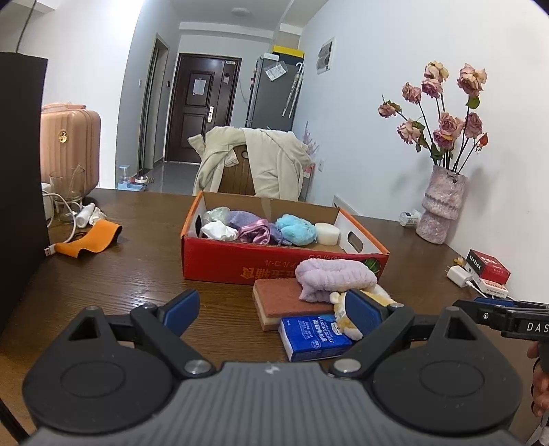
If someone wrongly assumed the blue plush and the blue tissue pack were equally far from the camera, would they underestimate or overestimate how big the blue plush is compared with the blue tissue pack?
Underestimate
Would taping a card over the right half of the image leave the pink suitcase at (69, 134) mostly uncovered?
Yes
